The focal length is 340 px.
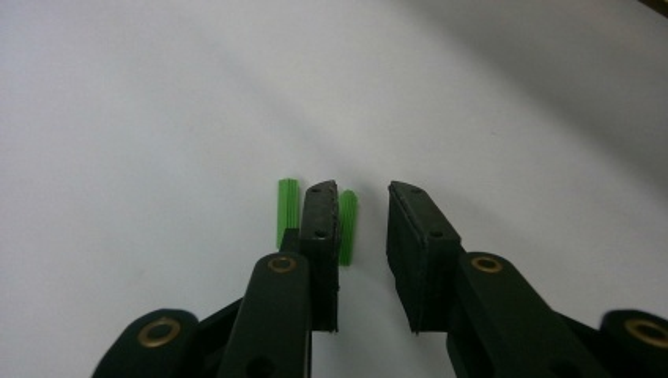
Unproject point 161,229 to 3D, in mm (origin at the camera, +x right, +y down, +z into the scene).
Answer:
(-61, 14, 122)

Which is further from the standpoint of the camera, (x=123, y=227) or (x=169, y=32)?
(x=169, y=32)

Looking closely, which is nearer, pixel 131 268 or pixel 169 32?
pixel 131 268

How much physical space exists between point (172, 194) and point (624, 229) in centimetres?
15.5

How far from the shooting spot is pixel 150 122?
0.436 feet

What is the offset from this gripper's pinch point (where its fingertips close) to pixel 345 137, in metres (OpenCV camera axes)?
(-0.004, -0.027, 0.013)

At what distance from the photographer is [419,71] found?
0.428 feet

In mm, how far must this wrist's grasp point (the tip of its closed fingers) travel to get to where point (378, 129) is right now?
34

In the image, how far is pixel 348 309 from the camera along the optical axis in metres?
0.109

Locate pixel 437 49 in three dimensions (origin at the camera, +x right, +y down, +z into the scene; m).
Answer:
(0.041, -0.055, 0.132)

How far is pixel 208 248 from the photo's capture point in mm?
119

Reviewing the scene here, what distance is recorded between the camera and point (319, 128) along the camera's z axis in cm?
12.7

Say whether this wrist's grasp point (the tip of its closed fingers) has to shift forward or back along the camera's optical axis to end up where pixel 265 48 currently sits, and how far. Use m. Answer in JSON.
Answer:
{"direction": "forward", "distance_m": 0.026}

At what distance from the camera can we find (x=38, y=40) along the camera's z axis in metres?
0.147

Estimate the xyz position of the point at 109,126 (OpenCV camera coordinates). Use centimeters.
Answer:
(-8.8, -2.5, 13.4)

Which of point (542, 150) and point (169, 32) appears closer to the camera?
point (542, 150)

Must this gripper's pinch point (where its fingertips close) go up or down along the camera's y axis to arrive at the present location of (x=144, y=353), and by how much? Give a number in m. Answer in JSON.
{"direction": "down", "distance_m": 0.017}

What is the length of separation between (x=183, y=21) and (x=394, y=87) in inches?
3.70

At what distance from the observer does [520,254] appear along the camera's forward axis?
94 millimetres

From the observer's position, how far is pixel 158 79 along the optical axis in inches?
5.42

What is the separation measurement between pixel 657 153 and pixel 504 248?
0.238 ft

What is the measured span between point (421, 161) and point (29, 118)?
0.155 metres

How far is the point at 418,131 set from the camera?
124 mm

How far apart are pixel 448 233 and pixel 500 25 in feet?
0.336

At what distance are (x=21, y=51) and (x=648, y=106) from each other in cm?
24.9
